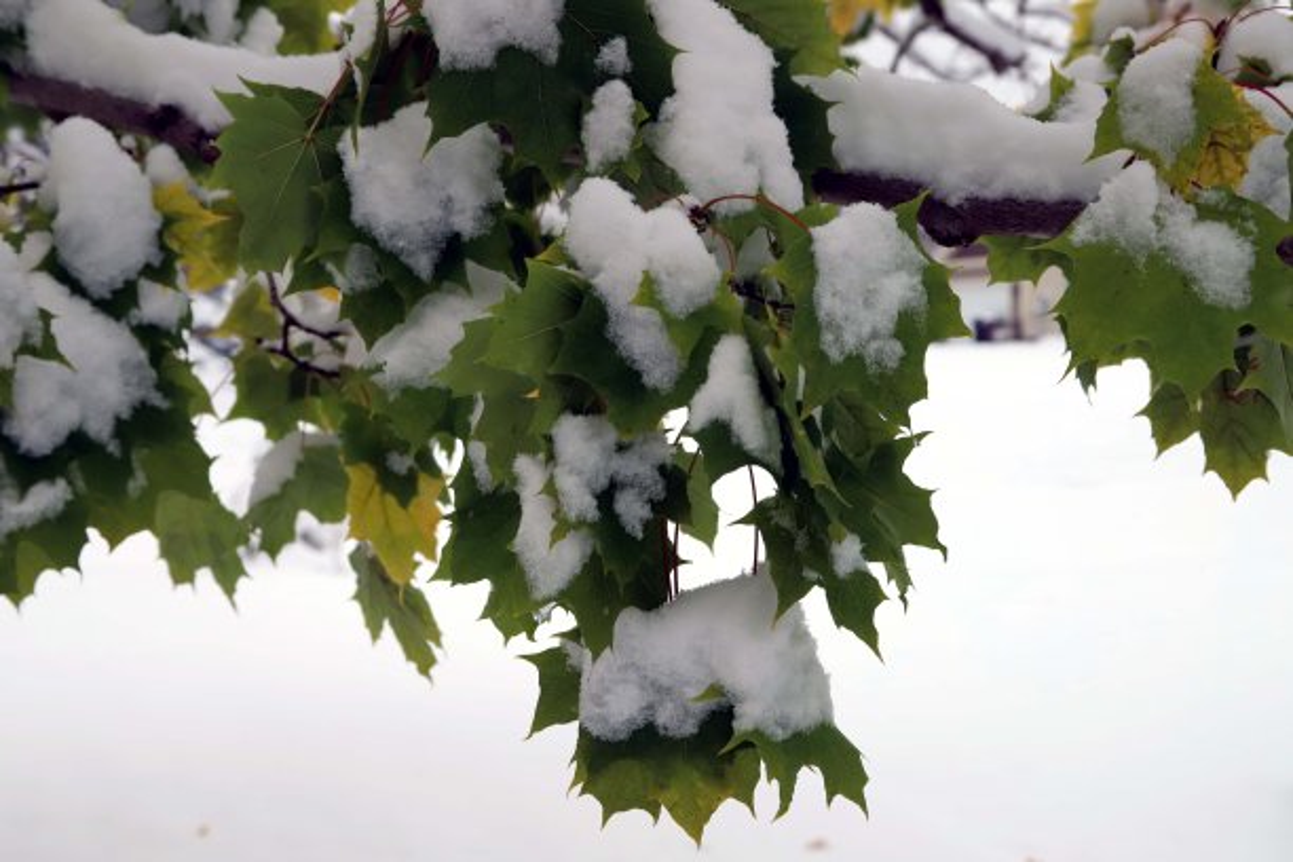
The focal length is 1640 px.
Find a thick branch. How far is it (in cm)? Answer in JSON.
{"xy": [951, 214], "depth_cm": 114.1}
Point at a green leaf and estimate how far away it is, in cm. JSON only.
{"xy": [275, 170], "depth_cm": 106.3}
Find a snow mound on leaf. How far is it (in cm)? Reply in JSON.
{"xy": [708, 664], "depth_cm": 92.9}
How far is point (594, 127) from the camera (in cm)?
98.4
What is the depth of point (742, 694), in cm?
92.2
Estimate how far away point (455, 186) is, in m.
1.051
